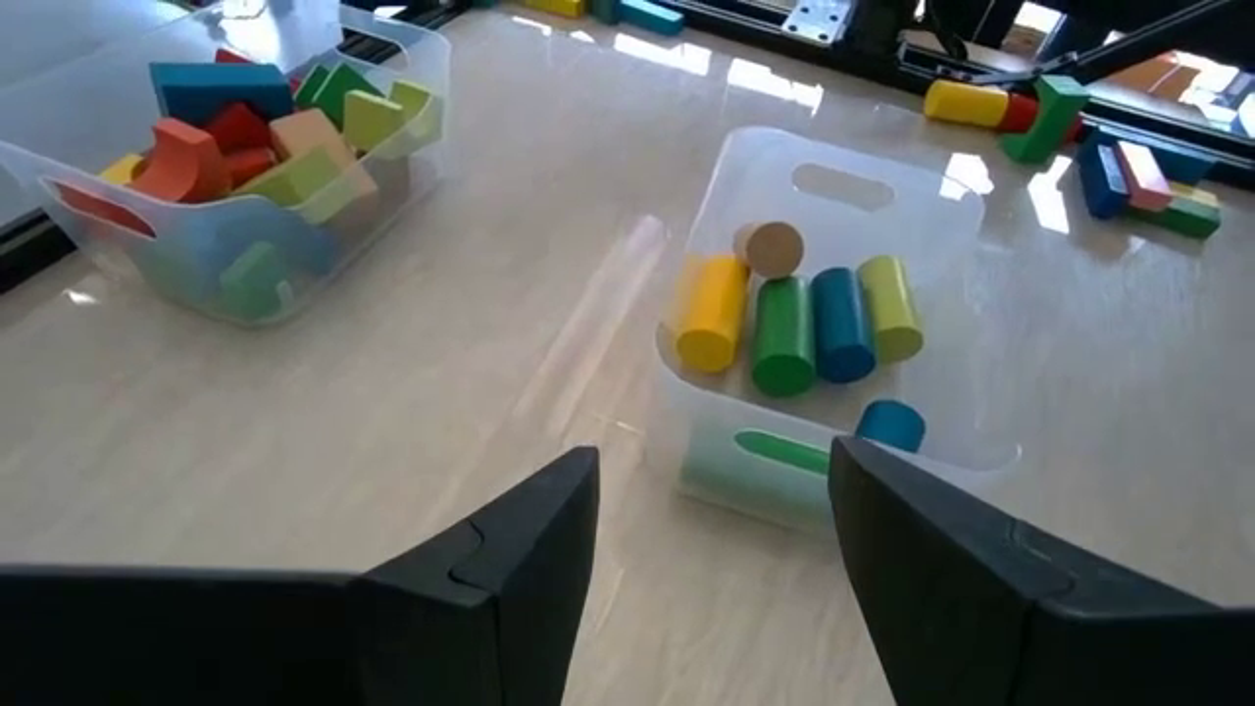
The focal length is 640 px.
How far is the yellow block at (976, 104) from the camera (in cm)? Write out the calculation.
Physical span ≈ 6.5 cm
Opposite edges: (927, 97), (1004, 109)
Apparent span = sqrt((1004 - 927)^2 + (109 - 97)^2) = 78 px
Depth = focal length * physical span / apparent span = 640 * 6.5 / 78 = 53.3 cm
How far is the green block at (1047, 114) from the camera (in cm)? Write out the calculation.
Physical span ≈ 7.8 cm
Opposite edges: (1018, 162), (1070, 79)
Apparent span = sqrt((1070 - 1018)^2 + (162 - 79)^2) = 98 px
Depth = focal length * physical span / apparent span = 640 * 7.8 / 98 = 50.9 cm
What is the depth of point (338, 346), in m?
0.315
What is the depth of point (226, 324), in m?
0.315
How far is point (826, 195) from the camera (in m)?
0.353
